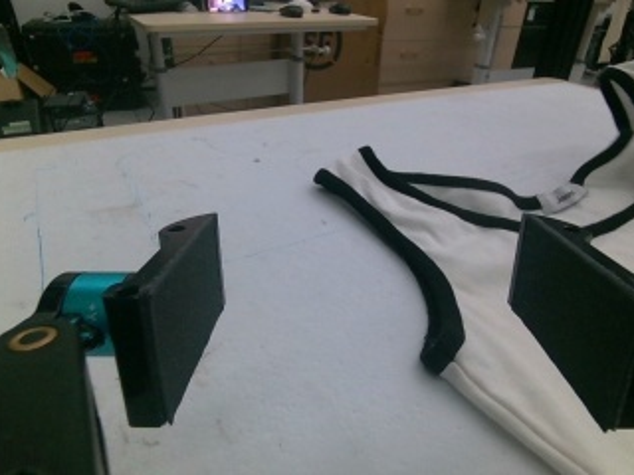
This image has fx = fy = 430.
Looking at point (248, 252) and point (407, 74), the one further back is point (407, 74).
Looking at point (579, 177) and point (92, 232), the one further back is point (579, 177).
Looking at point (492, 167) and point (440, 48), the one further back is point (440, 48).
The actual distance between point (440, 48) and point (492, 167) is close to 2634 millimeters.
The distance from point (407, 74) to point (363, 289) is 2693 millimeters.
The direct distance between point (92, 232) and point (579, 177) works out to 335 millimeters.
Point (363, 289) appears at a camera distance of 204 millimeters.
